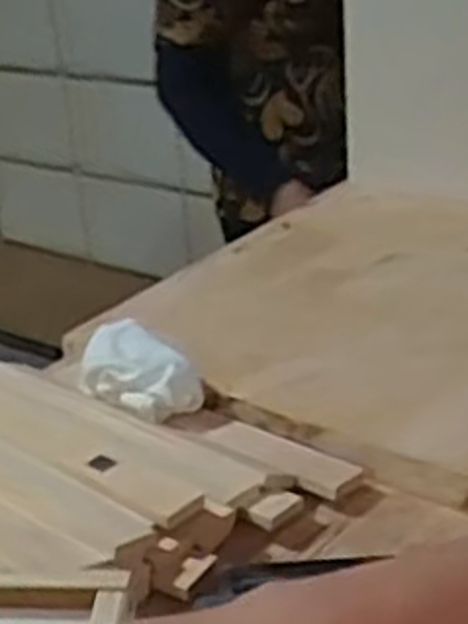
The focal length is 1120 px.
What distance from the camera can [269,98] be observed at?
159.8cm

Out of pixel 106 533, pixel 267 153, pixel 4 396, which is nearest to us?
pixel 106 533

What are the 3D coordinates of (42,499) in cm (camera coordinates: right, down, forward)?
(-15.3, 15.0, 87.9)

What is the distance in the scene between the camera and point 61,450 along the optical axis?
0.933 metres

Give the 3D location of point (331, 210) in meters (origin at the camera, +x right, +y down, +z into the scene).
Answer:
(0.121, -0.126, 1.423)

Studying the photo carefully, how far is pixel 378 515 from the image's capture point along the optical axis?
91.5cm

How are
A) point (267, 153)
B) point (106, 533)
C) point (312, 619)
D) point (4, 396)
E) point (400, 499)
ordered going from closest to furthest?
point (312, 619), point (106, 533), point (400, 499), point (4, 396), point (267, 153)

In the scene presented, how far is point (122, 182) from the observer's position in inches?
113.44

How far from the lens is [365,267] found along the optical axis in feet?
4.168

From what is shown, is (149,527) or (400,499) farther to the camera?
(400,499)

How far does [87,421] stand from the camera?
1004 millimetres

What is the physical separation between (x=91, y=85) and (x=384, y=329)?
176.2cm

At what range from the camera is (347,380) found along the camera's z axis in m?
1.047

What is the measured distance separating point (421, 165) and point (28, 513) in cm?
76.3

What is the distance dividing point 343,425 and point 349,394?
57 mm

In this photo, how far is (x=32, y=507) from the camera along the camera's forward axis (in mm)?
870

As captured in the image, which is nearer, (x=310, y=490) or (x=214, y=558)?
(x=214, y=558)

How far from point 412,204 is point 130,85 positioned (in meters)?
1.373

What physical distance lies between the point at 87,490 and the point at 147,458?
0.068 meters

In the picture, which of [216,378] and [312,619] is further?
[216,378]

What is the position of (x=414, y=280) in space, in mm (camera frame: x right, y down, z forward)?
(192, -33, 1227)

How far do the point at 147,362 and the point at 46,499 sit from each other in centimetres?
18.3

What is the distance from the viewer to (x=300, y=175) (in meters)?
1.629
